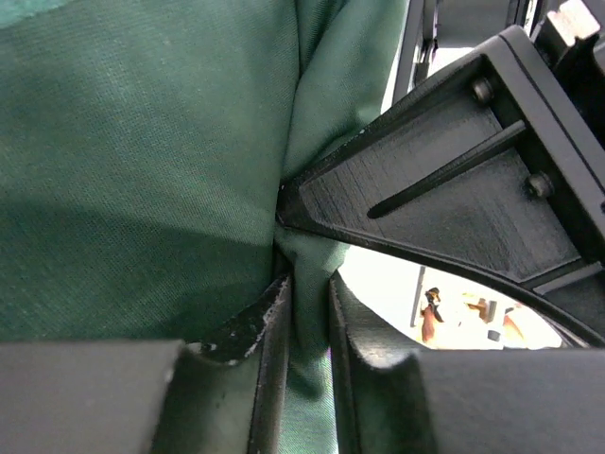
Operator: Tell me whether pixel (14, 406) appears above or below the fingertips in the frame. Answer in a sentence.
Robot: In the frame, pixel (14, 406) is below the fingertips.
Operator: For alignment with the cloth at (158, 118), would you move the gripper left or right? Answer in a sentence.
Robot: To bring the tool in line with the cloth at (158, 118), nudge it left.
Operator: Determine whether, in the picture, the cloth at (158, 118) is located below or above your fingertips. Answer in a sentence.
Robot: The cloth at (158, 118) appears above the fingertips in the picture.
